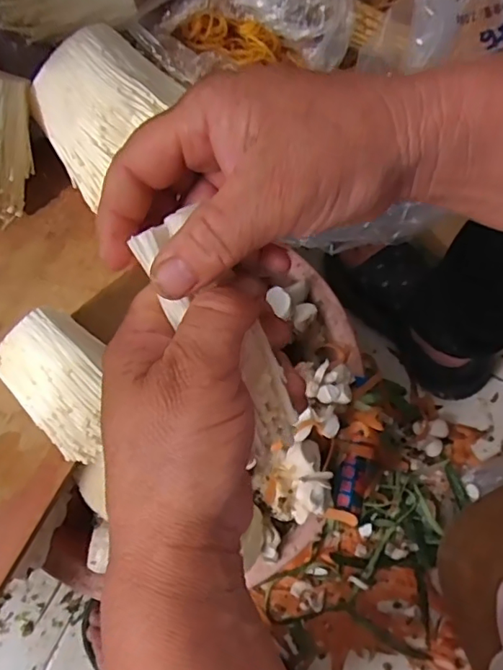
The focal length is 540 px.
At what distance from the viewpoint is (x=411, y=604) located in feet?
2.102

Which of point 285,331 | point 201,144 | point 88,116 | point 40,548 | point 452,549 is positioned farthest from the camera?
point 452,549

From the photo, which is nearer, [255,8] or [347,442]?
[255,8]

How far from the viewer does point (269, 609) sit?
637 millimetres

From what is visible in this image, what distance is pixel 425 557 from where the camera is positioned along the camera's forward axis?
2.110ft

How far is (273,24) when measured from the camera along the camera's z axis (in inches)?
17.72

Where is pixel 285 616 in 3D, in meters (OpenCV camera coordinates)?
(0.041, 0.333, 0.638)

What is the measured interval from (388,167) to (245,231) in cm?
5.7

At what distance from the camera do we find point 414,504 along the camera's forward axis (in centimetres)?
65.7

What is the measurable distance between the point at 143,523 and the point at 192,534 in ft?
0.057

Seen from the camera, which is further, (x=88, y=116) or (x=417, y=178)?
(x=88, y=116)

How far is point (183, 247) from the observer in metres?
0.200

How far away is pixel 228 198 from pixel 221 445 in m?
0.088

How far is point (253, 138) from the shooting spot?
19.3 cm

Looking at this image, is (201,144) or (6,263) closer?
(201,144)

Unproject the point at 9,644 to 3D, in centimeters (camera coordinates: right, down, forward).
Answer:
(-28.1, 36.0, 62.6)

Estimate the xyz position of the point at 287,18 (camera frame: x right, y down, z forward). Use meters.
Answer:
(0.030, -0.262, 0.446)

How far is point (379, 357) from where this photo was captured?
2.345 feet

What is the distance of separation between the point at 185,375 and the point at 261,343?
0.166 ft

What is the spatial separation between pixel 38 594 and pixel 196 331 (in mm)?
586

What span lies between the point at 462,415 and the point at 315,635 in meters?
0.325

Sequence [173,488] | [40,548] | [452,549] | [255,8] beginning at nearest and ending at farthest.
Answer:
[173,488] < [255,8] < [40,548] < [452,549]

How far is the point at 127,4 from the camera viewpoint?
0.415m
